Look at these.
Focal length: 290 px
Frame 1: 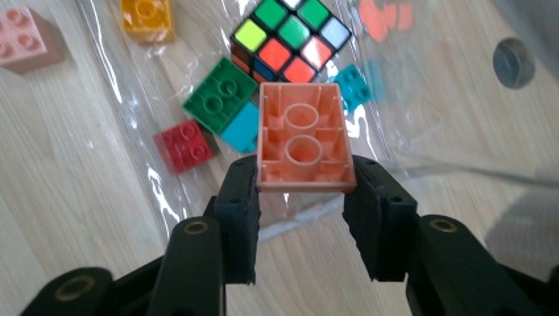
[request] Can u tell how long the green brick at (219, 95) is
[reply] It measures roughly 1.8 inches.
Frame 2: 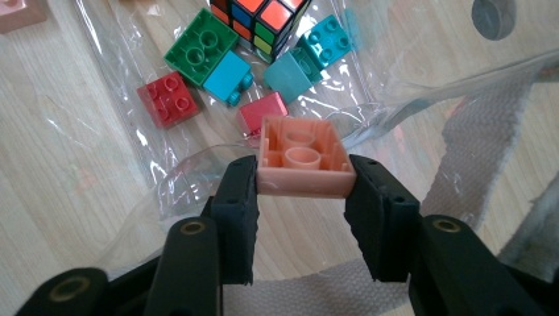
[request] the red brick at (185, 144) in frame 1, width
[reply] The red brick at (185, 144) in frame 1: about 1.3 inches.
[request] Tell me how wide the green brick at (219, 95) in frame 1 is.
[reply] About 1.3 inches across.
